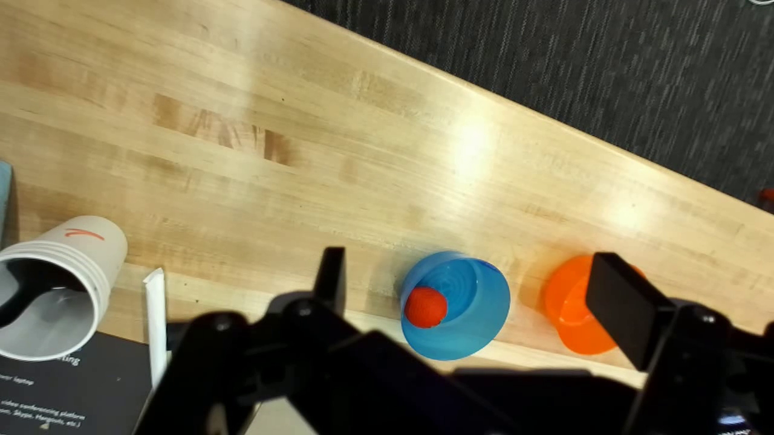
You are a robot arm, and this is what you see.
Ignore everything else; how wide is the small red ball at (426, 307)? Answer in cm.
about 4.1 cm
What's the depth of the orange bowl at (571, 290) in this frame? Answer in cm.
about 50.6 cm
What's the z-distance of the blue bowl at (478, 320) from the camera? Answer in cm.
about 50.0 cm
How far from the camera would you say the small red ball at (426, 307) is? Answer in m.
about 0.448 m
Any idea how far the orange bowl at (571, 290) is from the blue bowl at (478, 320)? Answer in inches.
about 4.5 in
